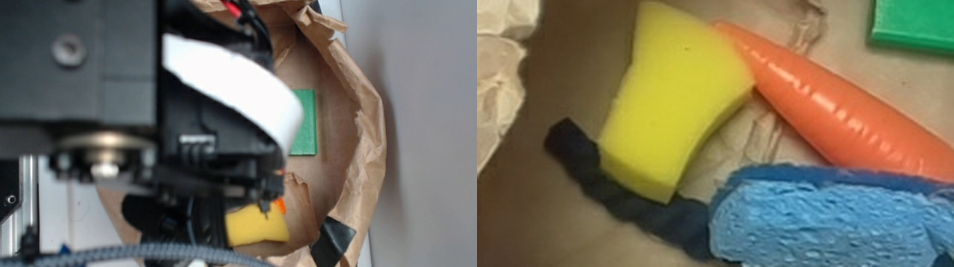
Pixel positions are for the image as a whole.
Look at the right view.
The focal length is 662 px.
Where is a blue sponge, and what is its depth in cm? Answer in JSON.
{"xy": [841, 222], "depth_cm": 18.4}
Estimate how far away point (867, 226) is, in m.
0.18
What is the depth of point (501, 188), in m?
0.24
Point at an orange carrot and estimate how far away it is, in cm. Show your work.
Pixel: (845, 106)
Opposite edges: (810, 147), (849, 82)
Apparent size = √((849 - 810)² + (147 - 82)²) = 76 px
True size ≈ 2.5 cm
Depth = focal length × true size / apparent size = 662 × 2.5 / 76 = 21.8 cm
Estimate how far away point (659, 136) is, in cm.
19.4
